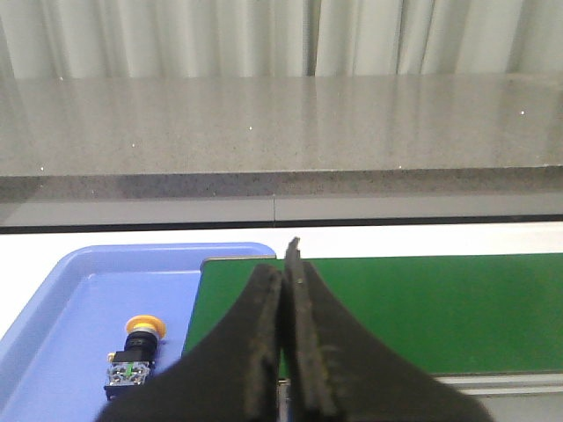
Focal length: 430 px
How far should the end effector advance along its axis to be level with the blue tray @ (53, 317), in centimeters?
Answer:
28.9 centimeters
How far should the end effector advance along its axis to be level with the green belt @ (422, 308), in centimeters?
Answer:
22.8 centimeters
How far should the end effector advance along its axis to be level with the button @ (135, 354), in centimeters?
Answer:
21.3 centimeters
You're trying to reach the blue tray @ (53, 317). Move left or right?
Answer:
left
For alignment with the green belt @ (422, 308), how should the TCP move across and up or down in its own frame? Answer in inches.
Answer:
right 5.1 inches, then down 6.3 inches
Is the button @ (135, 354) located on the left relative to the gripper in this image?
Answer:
yes
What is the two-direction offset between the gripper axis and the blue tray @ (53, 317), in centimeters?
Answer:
left 23.4 centimeters, then down 21.0 centimeters
